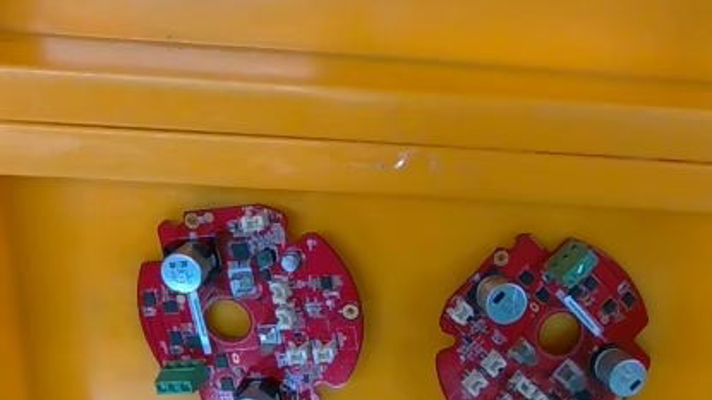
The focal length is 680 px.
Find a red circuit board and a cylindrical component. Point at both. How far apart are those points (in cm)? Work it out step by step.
Red circuit board: at (498, 383), depth ≈ 27.6 cm
Cylindrical component: at (618, 371), depth ≈ 26.9 cm
Difference across the image ≈ 4.7 cm
Depth difference = 27.6 - 26.9 = 0.7 cm
Distance = √(difference across the image² + depth difference²) = √(4.7² + 0.7²) = 4.8 cm
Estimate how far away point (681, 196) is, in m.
0.201
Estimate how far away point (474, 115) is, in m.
0.191
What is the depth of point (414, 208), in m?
0.264
